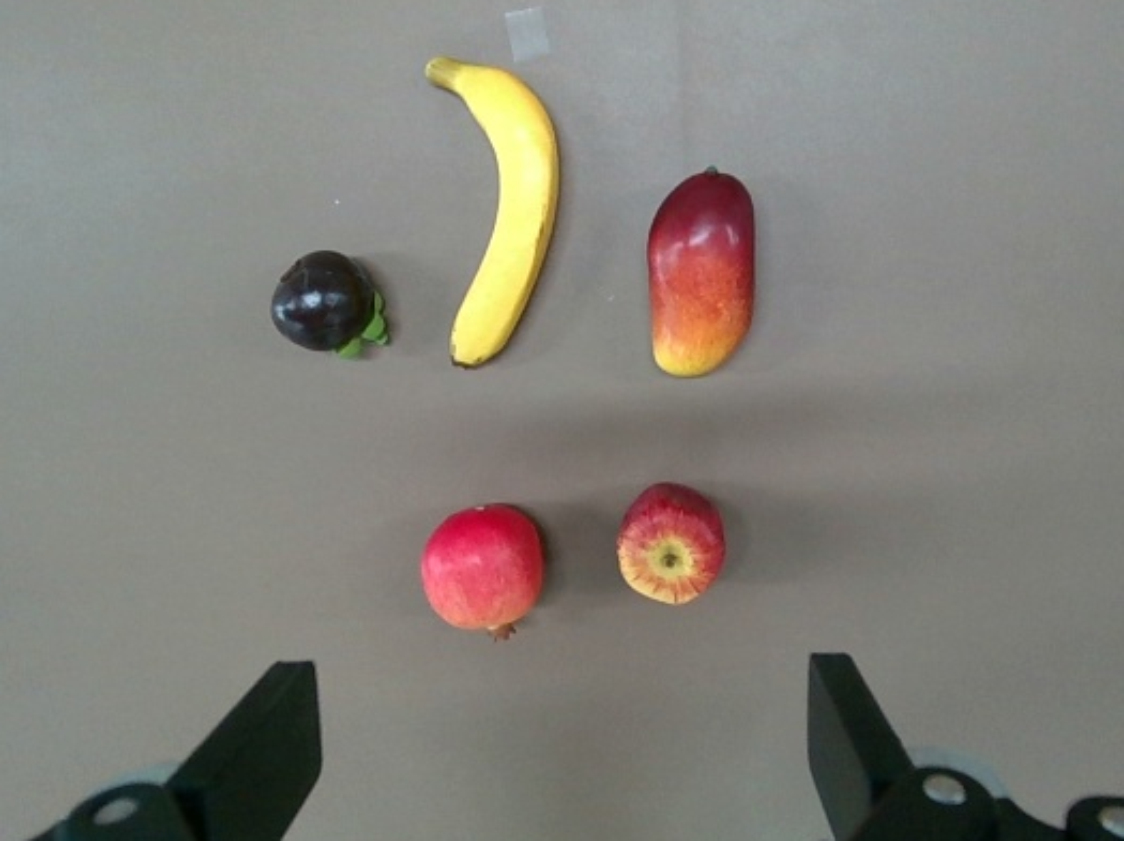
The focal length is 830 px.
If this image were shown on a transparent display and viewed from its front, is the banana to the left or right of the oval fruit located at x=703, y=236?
Left.
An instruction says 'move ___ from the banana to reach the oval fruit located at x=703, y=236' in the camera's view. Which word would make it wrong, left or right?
Left.
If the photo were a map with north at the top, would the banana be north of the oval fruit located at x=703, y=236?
Yes.
